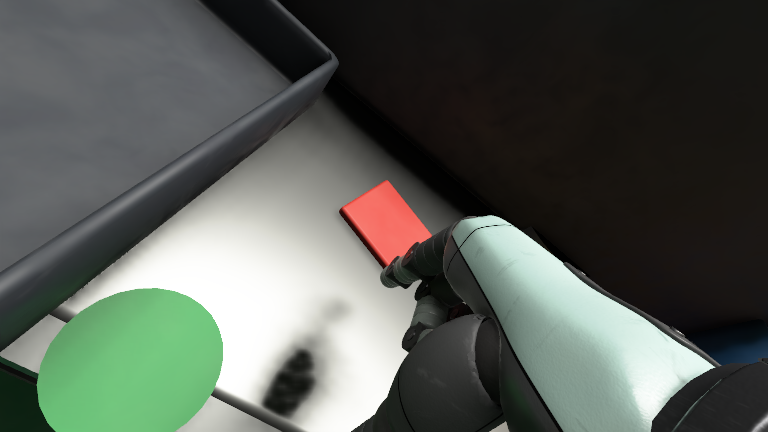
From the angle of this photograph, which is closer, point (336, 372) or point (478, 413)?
point (478, 413)

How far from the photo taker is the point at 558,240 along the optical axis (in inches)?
16.74

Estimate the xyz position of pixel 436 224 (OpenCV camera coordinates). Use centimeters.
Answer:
(5.3, 0.9, 35.6)

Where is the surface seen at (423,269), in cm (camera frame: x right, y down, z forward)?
(1.9, 2.6, 17.1)

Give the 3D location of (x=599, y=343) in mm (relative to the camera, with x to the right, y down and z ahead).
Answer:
(43, 25, 69)

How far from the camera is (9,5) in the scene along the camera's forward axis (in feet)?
0.677

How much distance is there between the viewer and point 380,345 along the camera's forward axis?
0.821 ft

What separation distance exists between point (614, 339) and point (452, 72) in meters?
0.303

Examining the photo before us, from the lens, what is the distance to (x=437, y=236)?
6.22 inches

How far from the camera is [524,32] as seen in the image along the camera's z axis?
0.290 m

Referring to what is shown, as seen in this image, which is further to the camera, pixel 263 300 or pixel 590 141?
pixel 590 141

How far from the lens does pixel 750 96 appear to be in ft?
0.908

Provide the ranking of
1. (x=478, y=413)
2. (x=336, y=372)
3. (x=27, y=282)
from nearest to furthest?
1. (x=478, y=413)
2. (x=27, y=282)
3. (x=336, y=372)

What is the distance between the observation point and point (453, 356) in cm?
9.3

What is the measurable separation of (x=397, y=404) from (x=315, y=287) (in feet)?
0.484

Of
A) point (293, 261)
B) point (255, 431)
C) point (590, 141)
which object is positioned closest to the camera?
point (255, 431)

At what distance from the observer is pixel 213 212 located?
22.6 centimetres

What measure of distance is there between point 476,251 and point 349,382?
15.2 centimetres

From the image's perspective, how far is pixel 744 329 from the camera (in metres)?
0.426

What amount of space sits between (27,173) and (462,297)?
0.214 metres

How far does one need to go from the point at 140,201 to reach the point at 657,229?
46.0 centimetres

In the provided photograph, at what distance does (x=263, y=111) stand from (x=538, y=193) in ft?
0.991
